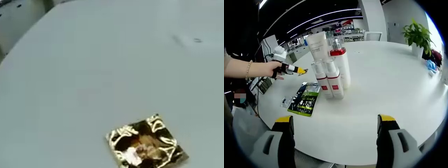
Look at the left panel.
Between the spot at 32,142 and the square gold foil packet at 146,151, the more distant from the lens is the spot at 32,142.
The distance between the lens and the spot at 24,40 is eighteen inches.
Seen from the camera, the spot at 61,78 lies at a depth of ten inches.
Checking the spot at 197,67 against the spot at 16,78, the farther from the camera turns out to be the spot at 16,78.
